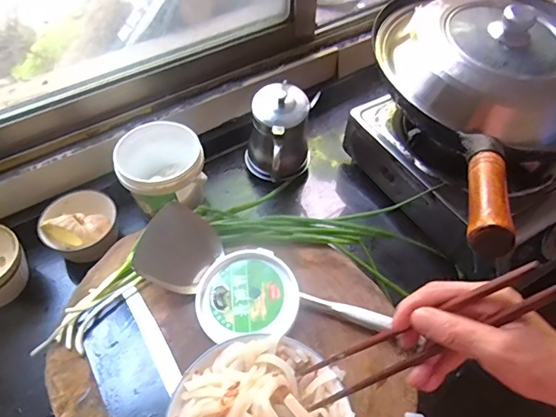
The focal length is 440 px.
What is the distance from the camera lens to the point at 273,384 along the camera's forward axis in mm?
447

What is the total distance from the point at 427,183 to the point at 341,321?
0.815 feet

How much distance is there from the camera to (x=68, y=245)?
2.107ft

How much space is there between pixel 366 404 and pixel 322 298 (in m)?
0.134

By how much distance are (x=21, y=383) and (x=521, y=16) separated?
0.795 m

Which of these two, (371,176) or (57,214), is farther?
(371,176)

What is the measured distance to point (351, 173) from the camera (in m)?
0.789

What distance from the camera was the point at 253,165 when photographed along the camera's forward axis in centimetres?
75.5

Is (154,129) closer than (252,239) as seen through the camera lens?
No

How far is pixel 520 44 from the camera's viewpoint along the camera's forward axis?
0.566 m

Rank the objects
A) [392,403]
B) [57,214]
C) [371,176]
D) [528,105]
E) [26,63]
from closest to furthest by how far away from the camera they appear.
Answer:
[392,403], [528,105], [57,214], [371,176], [26,63]

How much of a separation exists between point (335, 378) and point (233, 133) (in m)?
0.490

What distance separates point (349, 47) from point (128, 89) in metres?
0.422

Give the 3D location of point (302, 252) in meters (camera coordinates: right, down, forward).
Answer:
(0.033, 0.060, 0.596)

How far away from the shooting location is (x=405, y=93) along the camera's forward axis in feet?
1.842

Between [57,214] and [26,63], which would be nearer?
[57,214]

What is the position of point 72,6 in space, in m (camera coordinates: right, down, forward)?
(-0.453, -0.446, 0.969)

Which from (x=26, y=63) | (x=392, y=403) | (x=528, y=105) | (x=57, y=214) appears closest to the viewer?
(x=392, y=403)

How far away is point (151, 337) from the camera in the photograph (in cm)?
52.1

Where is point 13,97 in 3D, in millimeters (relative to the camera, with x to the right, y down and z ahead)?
(-441, -185, 734)

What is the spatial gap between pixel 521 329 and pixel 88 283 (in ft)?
1.591

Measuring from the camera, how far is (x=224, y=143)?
31.77 inches

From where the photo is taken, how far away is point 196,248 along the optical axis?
1.922 ft
